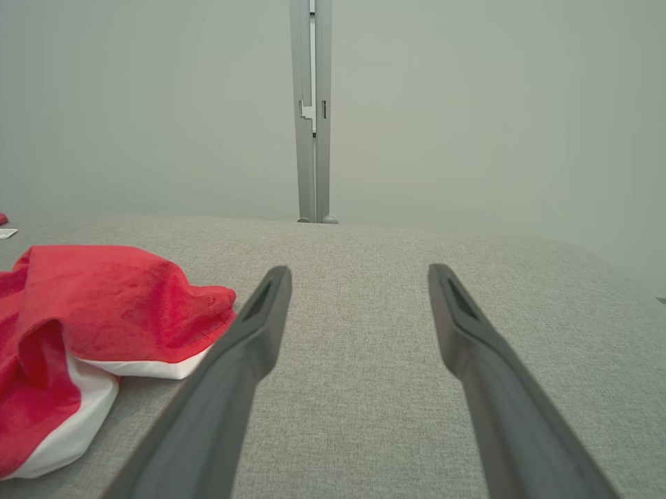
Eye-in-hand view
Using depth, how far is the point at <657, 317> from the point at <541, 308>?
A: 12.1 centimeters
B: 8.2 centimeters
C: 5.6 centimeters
A
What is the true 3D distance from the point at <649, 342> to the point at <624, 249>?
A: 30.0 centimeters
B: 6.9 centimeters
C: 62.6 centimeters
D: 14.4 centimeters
C
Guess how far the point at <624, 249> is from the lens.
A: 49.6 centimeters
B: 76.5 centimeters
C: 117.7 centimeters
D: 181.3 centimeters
B
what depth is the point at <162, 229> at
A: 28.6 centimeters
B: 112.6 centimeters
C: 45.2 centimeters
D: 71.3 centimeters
C
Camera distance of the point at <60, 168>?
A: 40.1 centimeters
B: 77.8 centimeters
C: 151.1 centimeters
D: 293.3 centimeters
B
